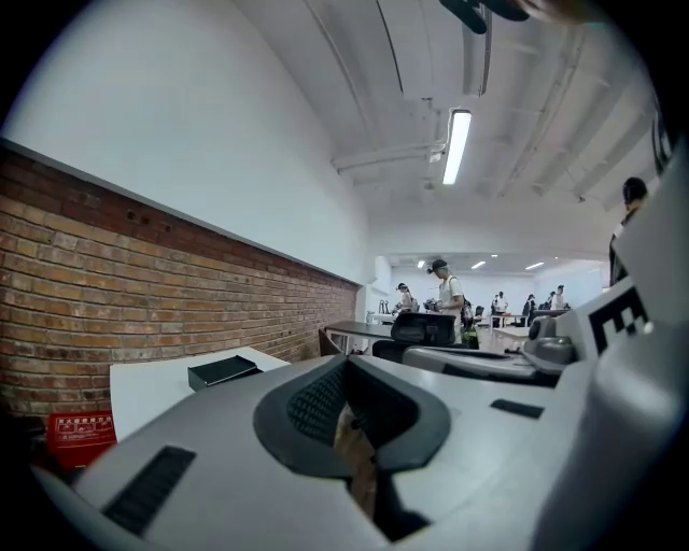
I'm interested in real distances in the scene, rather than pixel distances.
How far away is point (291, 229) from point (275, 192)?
309mm

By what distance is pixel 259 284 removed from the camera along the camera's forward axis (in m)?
1.108

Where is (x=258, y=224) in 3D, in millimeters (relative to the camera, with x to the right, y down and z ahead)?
(-532, -321, 925)

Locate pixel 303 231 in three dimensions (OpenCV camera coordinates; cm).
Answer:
(-35.9, -38.3, 137.1)

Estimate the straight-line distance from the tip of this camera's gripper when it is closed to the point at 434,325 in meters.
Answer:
0.819

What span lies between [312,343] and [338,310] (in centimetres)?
78.9

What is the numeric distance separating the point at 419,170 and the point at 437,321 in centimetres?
253.2

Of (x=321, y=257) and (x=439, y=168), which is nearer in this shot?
(x=321, y=257)

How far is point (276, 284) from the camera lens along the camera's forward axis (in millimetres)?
1268

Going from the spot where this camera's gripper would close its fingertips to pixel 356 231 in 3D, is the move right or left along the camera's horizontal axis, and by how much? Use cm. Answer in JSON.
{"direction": "right", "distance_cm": 21.8}

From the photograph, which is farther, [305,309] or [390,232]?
[390,232]

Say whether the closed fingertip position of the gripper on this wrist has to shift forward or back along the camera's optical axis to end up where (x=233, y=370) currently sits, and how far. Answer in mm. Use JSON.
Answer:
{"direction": "forward", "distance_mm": 402}

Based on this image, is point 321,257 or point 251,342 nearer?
point 251,342

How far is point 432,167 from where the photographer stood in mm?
2053

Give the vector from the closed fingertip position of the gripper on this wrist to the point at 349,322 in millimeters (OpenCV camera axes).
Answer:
(78, 724, 2518)

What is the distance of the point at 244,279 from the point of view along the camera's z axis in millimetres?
987

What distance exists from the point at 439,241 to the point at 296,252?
288.7 centimetres

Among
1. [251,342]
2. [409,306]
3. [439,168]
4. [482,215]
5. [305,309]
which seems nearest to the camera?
[251,342]

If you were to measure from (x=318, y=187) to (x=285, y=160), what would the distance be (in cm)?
52.1

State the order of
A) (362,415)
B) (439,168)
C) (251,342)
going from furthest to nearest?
(439,168), (251,342), (362,415)

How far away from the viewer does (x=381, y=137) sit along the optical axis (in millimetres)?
1801

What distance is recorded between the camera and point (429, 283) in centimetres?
563.9

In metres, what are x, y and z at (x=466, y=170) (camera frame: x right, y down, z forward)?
(2.143, -1.842, 2.149)

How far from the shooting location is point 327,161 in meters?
1.750

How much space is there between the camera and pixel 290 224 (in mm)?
1205

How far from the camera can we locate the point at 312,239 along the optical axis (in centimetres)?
152.0

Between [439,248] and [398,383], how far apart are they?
3486 millimetres
